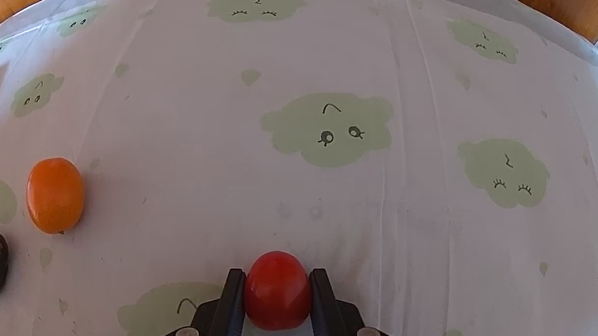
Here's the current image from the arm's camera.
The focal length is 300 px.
Would the cherry tomato at pixel (276,283) have to shift right in the image to move horizontally toward the small orange at pixel (56,186)?

no

In 'from the camera, the small orange at pixel (56,186) is on the ___ of the cherry tomato at pixel (276,283)', which option is incorrect, right or left?

right

Pulling a blind down over this picture from the top, which disappears first: the small orange at pixel (56,186) or the cherry tomato at pixel (276,283)?

the small orange

